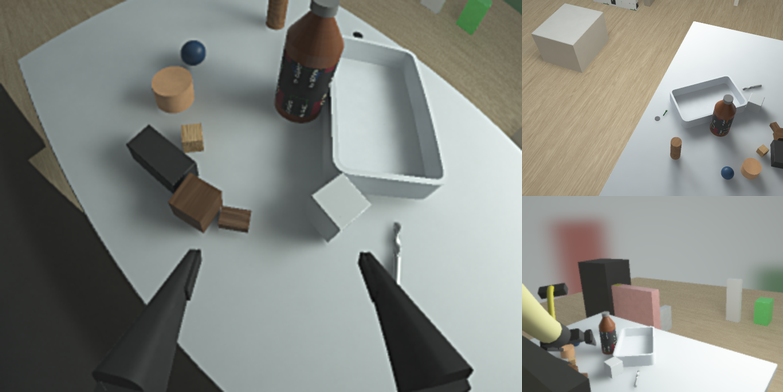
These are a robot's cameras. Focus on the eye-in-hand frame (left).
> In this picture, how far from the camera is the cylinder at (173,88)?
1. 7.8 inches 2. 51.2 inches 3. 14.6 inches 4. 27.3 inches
3.
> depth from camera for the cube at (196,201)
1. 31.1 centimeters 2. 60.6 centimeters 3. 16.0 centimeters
1.
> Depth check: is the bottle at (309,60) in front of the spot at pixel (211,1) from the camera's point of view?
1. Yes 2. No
1.
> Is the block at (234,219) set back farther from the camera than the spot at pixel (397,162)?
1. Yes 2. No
2.
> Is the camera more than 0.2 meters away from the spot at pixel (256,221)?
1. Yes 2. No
1.
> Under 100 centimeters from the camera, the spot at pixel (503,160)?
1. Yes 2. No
1.
